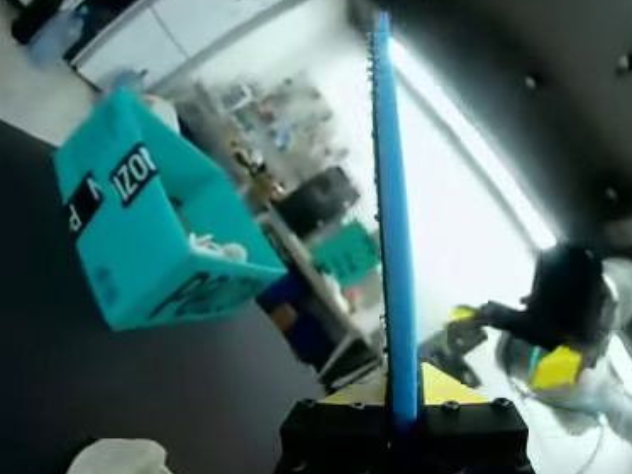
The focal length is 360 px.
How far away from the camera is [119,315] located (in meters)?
0.372

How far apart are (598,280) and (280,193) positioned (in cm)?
286.1

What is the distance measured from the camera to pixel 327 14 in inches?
128.00

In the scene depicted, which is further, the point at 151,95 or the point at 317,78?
the point at 317,78

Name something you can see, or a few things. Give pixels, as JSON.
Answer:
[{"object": "insole", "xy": [388, 239]}]

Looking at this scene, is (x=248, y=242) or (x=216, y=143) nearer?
(x=248, y=242)

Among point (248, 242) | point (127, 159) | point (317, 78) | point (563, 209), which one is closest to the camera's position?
point (127, 159)

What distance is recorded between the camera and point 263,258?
76.1 cm

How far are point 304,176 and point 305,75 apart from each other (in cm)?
114.8

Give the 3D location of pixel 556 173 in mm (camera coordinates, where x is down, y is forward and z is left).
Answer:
(-621, 2818, -2262)

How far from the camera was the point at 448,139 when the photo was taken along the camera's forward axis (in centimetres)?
321.0

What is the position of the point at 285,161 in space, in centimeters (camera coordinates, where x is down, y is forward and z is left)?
(-70.4, 335.1, 30.5)

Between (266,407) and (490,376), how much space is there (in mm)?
2734

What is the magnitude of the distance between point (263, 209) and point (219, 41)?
1.681 meters

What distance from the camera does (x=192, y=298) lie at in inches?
19.06

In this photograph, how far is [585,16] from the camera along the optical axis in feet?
5.097

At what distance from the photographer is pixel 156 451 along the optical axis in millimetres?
181

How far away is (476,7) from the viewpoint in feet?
8.092
